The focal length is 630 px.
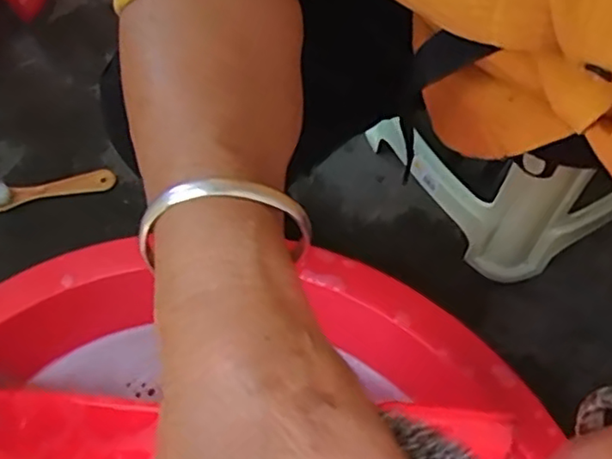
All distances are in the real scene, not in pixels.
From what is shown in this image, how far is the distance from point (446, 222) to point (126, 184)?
0.410 metres

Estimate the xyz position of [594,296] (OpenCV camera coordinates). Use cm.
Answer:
(32.5, 7.5, 73.3)

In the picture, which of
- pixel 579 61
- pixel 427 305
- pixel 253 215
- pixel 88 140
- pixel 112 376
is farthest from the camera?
pixel 88 140

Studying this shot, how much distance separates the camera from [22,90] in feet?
2.862

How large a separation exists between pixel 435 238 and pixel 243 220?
2.045 feet

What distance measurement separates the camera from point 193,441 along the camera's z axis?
16.5 cm

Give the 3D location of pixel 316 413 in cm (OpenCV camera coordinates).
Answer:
(0.3, 4.8, 16.3)

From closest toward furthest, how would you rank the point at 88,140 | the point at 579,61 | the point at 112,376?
the point at 579,61 < the point at 112,376 < the point at 88,140

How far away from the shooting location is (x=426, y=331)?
555 millimetres

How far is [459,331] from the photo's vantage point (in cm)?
55.5

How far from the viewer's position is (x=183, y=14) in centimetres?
25.7

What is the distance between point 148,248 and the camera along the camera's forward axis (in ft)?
0.726

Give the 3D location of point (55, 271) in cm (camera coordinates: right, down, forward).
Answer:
(-23.6, 3.9, 57.8)

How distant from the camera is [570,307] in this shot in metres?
0.732

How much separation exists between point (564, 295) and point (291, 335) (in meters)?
0.636

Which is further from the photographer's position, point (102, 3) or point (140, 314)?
point (102, 3)

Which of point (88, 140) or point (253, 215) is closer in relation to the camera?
point (253, 215)

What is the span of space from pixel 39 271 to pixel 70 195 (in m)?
0.257

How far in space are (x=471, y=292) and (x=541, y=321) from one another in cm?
8.1

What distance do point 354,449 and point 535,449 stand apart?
0.409 metres

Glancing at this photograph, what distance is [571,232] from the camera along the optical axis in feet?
2.304

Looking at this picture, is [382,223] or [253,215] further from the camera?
[382,223]

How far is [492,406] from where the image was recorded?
522 millimetres
